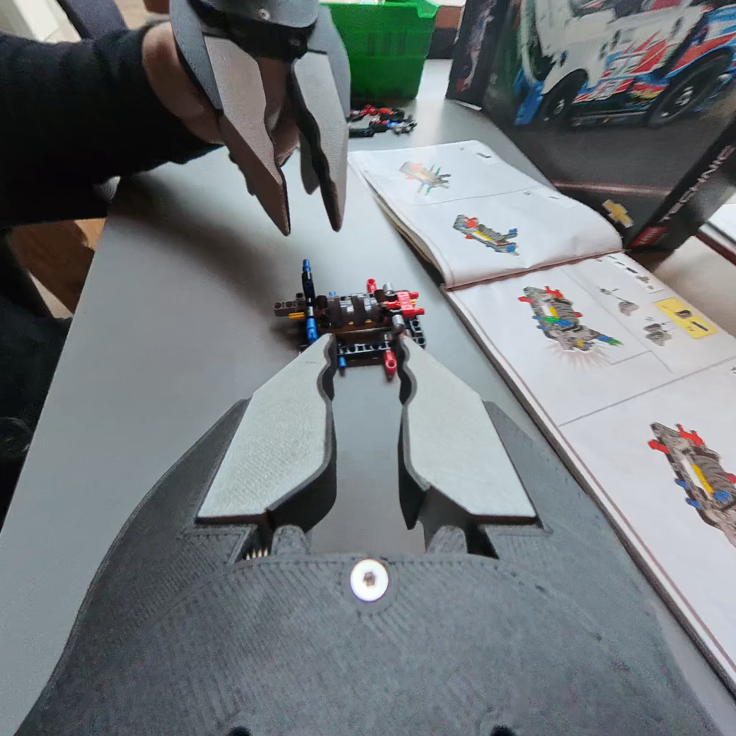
lens-to-grey table located at (x=179, y=318) distance - 22.8 cm
nearest pick (the point at (x=716, y=520), the point at (x=595, y=674)) - The point at (x=595, y=674)
3D distance between the lego assembly located at (x=350, y=318) and the point at (x=91, y=107) - 28.3 cm
direct distance the open instruction booklet located at (x=557, y=358)–the grey table located at (x=179, y=318) - 27.6 cm
Euclidean the point at (x=650, y=96)–the point at (x=323, y=413) - 39.7 cm
